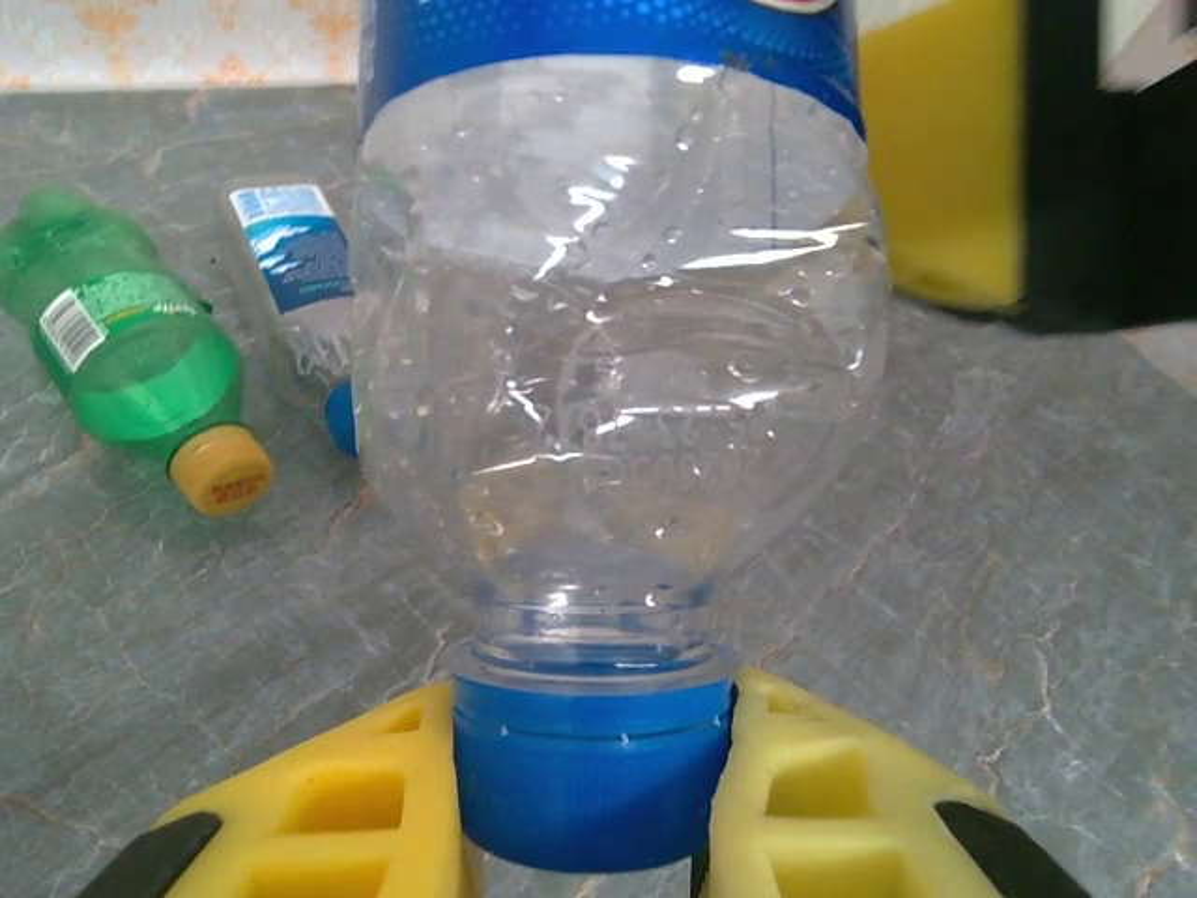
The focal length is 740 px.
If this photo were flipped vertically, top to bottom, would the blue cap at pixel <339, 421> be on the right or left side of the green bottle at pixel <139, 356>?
right

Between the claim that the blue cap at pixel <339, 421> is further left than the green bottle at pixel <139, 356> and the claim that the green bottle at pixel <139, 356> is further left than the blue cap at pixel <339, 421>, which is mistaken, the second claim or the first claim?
the first claim

